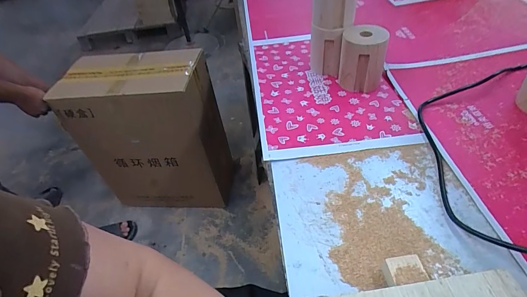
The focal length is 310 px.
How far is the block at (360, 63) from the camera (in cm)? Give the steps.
Edges: (364, 24), (364, 93)
Real span ≈ 13.0 cm
Apparent span = 93 − 24 = 69 px
Depth = focal length × real span ÷ apparent span = 310 × 13.0 ÷ 69 = 58.4 cm
